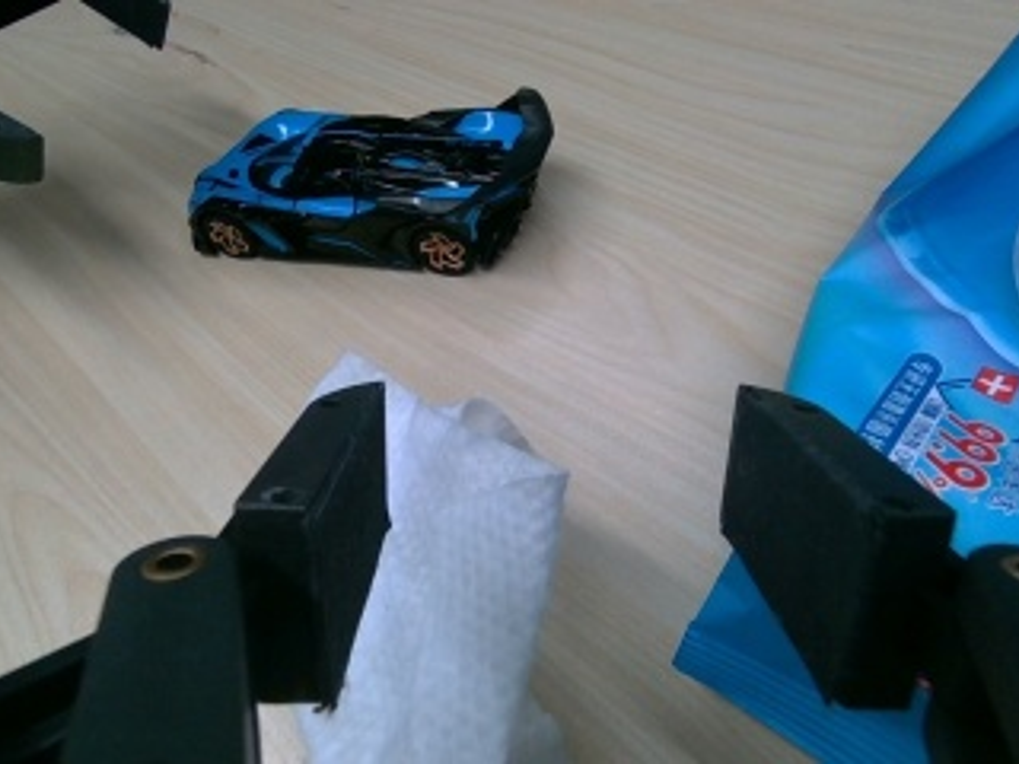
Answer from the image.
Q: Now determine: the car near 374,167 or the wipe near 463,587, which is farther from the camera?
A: the car
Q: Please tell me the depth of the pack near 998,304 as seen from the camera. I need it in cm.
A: roughly 13.4 cm
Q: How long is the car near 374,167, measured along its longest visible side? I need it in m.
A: roughly 0.134 m
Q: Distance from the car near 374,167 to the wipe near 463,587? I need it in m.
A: roughly 0.166 m
